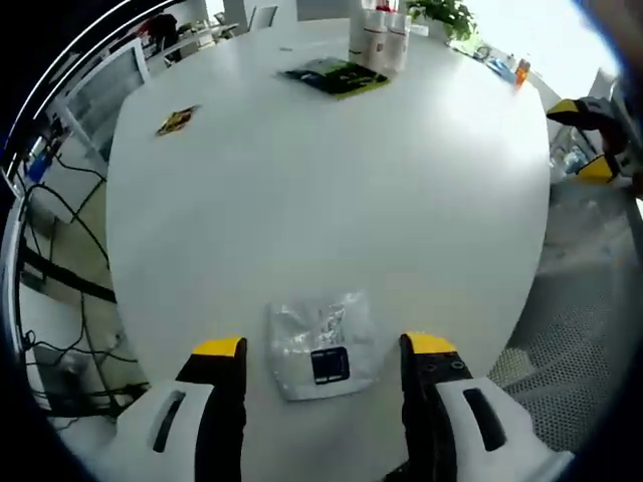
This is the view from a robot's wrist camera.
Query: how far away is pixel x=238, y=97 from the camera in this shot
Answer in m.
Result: The depth is 0.232 m.
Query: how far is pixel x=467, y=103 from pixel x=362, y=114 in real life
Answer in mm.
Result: I'd say 223 mm.
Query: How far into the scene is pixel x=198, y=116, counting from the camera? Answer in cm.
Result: Its depth is about 22.0 cm.
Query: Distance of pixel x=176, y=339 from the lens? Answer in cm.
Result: Pixel x=176, y=339 sits about 11.4 cm away.
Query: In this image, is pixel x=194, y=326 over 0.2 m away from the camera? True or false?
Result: false
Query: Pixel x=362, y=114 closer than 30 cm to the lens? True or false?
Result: true
